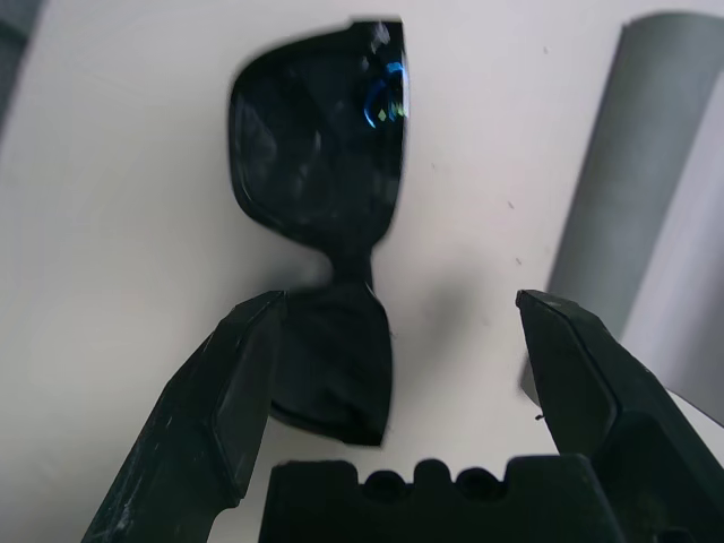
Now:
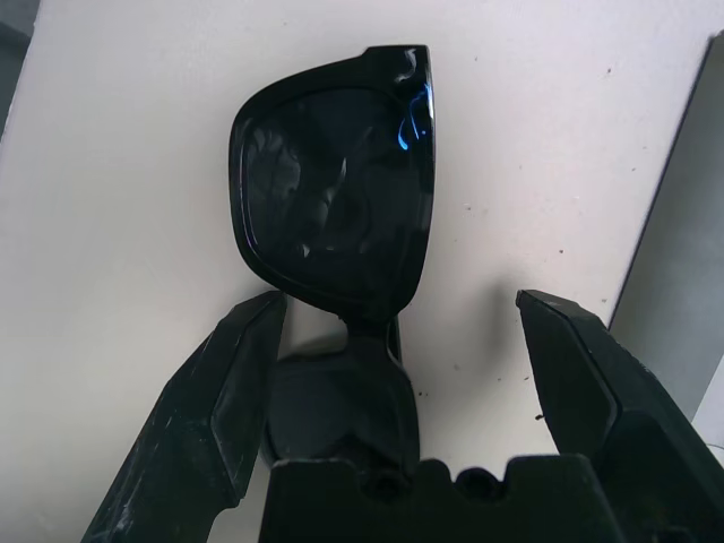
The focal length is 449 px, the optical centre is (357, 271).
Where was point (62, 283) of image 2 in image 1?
[64, 235]
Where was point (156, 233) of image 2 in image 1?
[155, 187]
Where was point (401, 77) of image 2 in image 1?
[377, 46]
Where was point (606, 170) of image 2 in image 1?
[546, 137]
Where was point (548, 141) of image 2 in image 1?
[498, 111]
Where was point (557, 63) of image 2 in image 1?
[504, 44]
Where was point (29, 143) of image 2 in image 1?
[37, 99]
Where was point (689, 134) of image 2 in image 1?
[610, 106]
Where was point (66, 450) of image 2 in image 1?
[62, 402]
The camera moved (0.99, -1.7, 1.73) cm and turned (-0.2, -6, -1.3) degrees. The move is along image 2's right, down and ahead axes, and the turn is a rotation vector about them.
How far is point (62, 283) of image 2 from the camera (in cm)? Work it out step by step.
In image 1: (64, 235)
Lens distortion: small
Without the rotation = (64, 235) rotated by (0.2, 6, 1.3) degrees = (128, 230)
Shift in x = 128 − 62 = 66 px
Pixels from centre = 128 − 357 = -229 px
Depth = (focal length × move right − pixels from centre × move ahead) ÷ shift = (449 × 0.99 − (-229) × 1.73) ÷ 66 = (444.51 − (-396.17)) ÷ 66 = 840.68 ÷ 66 = 12.7 cm
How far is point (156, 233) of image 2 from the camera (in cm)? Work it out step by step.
In image 1: (155, 187)
Lens distortion: small
Without the rotation = (155, 187) rotated by (0.2, 6, 1.3) degrees = (211, 185)
Shift in x = 211 − 156 = 55 px
Pixels from centre = 211 − 357 = -146 px
Depth = (focal length × move right − pixels from centre × move ahead) ÷ shift = (449 × 0.99 − (-146) × 1.73) ÷ 55 = (444.51 − (-252.58)) ÷ 55 = 697.09 ÷ 55 = 12.7 cm
